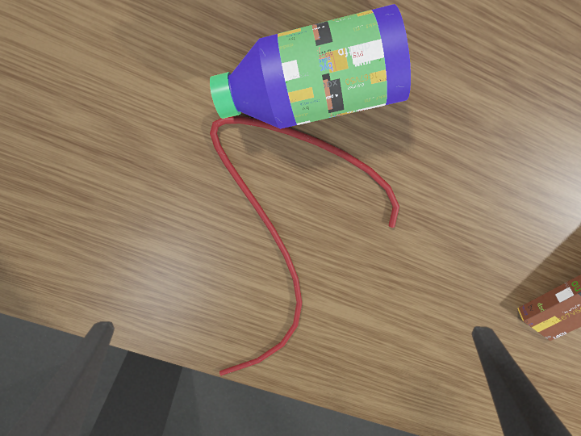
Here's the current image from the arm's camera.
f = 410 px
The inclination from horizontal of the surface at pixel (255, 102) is 37 deg.
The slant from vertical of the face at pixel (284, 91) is 89 deg.
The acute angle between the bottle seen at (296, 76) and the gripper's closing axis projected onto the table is 13 deg.
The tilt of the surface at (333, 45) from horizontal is 37 deg.
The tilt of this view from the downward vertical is 30 deg.
